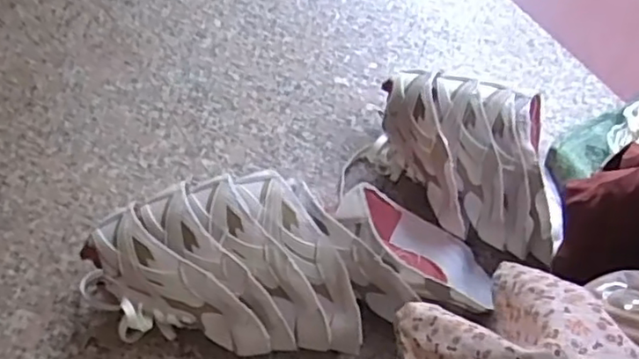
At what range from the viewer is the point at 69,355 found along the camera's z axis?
71.2cm

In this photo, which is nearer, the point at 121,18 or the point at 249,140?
the point at 249,140

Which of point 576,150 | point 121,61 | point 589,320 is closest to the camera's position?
point 589,320

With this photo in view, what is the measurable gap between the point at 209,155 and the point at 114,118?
0.512 feet

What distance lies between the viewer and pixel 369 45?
995 mm

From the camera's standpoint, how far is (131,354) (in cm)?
71.1

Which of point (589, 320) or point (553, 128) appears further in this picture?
point (553, 128)

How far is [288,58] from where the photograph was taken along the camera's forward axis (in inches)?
38.20

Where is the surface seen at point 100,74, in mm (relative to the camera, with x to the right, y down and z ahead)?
(-329, -158, 940)

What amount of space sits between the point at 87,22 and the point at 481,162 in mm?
661

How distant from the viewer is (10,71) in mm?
942

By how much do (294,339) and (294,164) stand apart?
0.898ft

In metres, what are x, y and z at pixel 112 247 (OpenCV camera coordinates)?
(-0.217, 0.072, 0.654)

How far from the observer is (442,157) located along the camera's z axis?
761 mm

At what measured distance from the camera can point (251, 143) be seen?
2.879 feet

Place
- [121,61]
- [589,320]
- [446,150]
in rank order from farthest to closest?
[121,61]
[446,150]
[589,320]

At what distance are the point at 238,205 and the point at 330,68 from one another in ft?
1.210

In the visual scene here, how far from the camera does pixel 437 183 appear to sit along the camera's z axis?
0.777 m

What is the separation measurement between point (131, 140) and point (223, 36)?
0.234 meters

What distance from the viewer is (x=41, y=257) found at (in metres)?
0.777

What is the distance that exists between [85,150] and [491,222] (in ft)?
1.806

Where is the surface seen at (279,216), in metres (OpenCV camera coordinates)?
(-0.043, 0.039, 0.672)

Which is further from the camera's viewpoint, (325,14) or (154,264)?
(325,14)
